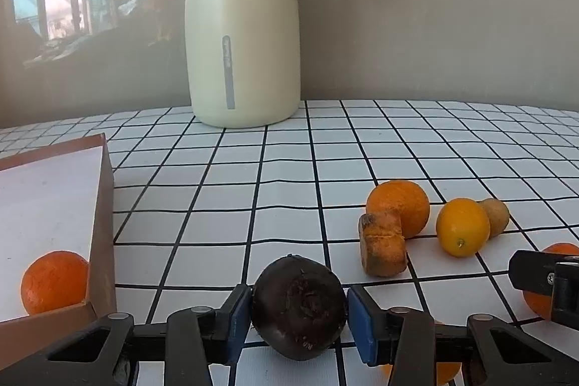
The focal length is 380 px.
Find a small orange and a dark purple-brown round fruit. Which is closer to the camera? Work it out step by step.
Small orange: pixel (463, 224), depth ≈ 20.0 cm
Dark purple-brown round fruit: pixel (299, 312), depth ≈ 13.5 cm
Comparison: 13.5 < 20.0
Answer: dark purple-brown round fruit
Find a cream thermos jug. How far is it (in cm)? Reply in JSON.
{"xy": [243, 38], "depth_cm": 35.7}
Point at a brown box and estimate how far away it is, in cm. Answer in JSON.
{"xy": [3, 347], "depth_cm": 10.9}
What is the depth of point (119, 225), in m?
0.249
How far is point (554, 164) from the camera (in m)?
0.328
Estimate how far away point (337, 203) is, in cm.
27.1
